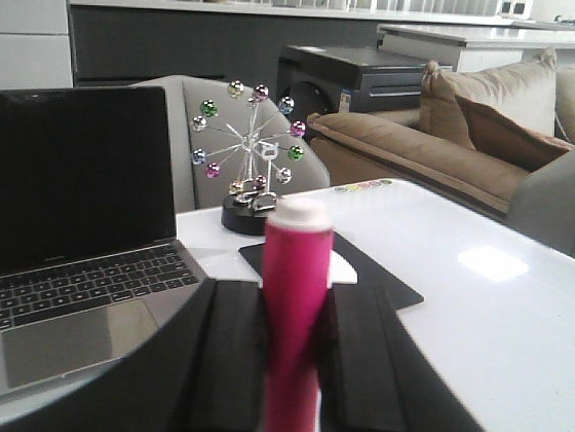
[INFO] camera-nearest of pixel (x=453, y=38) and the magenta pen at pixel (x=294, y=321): the magenta pen at pixel (x=294, y=321)
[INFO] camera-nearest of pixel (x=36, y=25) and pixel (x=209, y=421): pixel (x=209, y=421)
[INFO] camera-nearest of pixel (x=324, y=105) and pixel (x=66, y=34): pixel (x=324, y=105)
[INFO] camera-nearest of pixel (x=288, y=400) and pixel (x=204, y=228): pixel (x=288, y=400)
